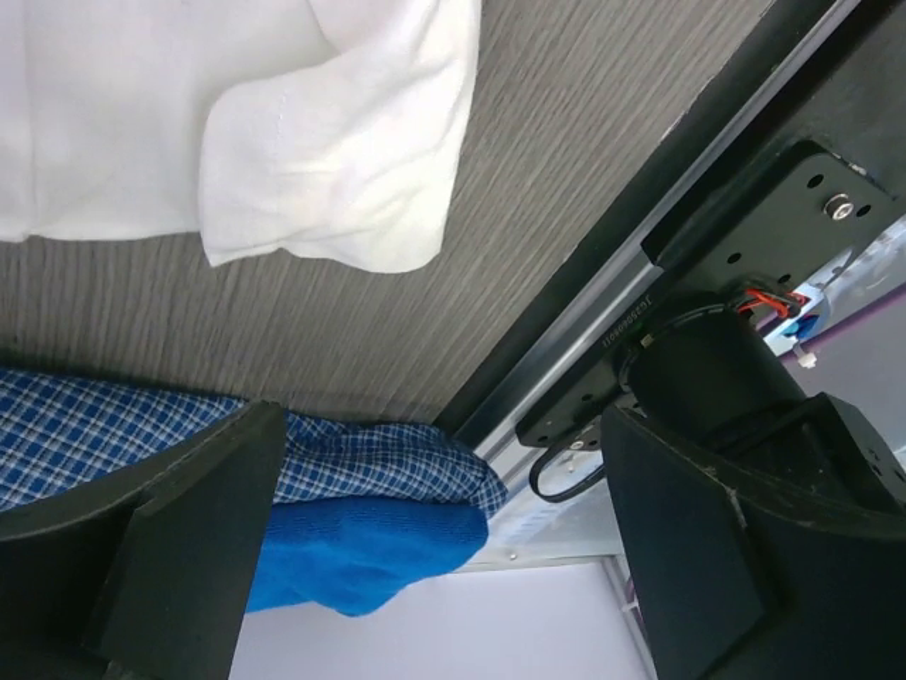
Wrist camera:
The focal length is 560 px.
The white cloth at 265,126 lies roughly 84 millimeters from the fingertips.
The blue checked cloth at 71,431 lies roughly 133 millimeters from the fingertips.
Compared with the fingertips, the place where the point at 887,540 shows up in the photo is lower.
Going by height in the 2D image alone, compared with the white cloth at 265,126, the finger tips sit lower.
